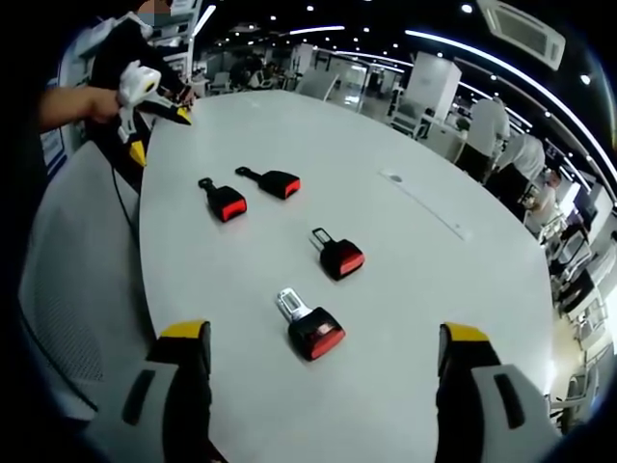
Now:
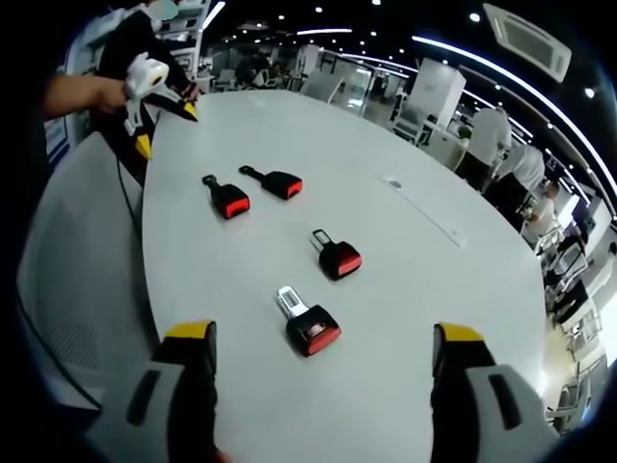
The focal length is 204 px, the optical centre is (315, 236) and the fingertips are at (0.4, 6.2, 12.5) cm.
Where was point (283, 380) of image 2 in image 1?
[287, 385]
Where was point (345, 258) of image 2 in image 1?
[347, 256]
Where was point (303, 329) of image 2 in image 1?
[305, 332]
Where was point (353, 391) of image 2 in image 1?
[359, 394]
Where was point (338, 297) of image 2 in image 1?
[341, 298]
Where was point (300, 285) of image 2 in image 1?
[301, 287]
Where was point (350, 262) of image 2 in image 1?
[352, 261]
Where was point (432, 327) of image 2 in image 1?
[438, 327]
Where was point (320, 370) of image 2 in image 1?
[324, 374]
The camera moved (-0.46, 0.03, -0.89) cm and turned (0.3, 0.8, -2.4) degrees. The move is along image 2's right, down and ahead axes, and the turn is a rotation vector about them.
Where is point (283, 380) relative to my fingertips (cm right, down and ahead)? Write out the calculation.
Same point in image 1: (287, 385)
Lens distortion: too large to triangulate
Depth by eye ≈ 17.6 cm
Right of the camera ≈ -3.4 cm
Down from the camera ≈ 15.4 cm
From the fingertips = (right, down, depth) - fingertips = (-3.4, 15.4, 17.6) - (0.4, 6.2, 12.5) = (-3.8, 9.2, 5.1) cm
Between the fingers? no
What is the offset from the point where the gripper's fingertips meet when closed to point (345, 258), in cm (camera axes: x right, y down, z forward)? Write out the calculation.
Same point in image 1: (347, 256)
Lens distortion: small
Without the rotation = (347, 256) rotated by (-0.3, -0.8, 2.4) degrees = (343, 258)
Parallax in x = 343 - 345 = -2 px, too small to triangulate
Depth by eye ≈ 27.4 cm
Right of the camera = (x - centre x) * depth / focal length = (345 - 315) * 27.4 / 204 = 4.0 cm
Down from the camera = (y - centre y) * depth / focal length = (258 - 236) * 27.4 / 204 = 3.0 cm
From the fingertips = (right, down, depth) - fingertips = (4.0, 3.0, 27.4) - (0.4, 6.2, 12.5) = (3.6, -3.2, 14.9) cm
Between the fingers? no
